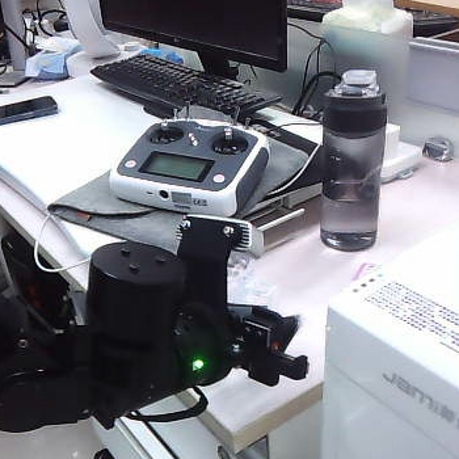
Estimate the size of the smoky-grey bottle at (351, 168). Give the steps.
Physical size ≈ 21.1 cm
Edges: (346, 251), (359, 68)
Size in pixels = √((359 - 346)² + (251 - 68)²) = 183 px
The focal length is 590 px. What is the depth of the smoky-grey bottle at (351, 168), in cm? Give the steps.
Distance = focal length × physical size / size in pixels = 590 × 21.1 / 183 = 68.0 cm
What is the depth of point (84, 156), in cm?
93.0
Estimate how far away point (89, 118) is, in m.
1.08
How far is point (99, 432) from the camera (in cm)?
103.0
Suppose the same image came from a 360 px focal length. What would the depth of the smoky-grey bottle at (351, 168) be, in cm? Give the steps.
Distance = focal length × physical size / size in pixels = 360 × 21.1 / 183 = 41.5 cm
